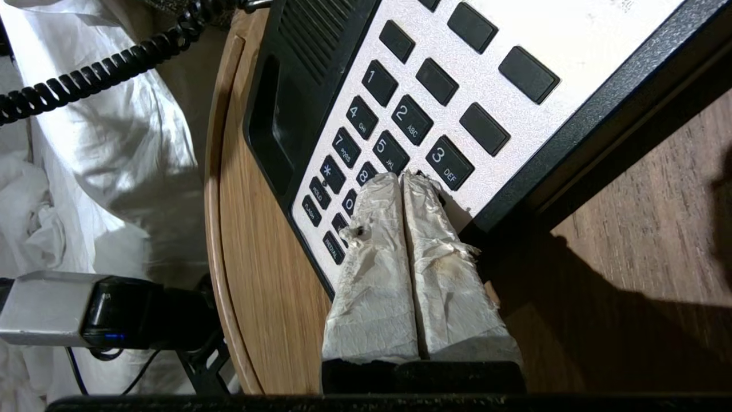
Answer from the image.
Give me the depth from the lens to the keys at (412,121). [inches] 4.9 inches or so.
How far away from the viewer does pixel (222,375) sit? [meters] 0.505 meters.
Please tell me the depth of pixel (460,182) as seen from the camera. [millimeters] Roughly 113 millimeters from the viewpoint.
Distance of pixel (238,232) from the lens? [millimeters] 313 millimeters from the camera.
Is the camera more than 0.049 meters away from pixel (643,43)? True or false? True.
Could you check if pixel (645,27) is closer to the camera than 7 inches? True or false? True.
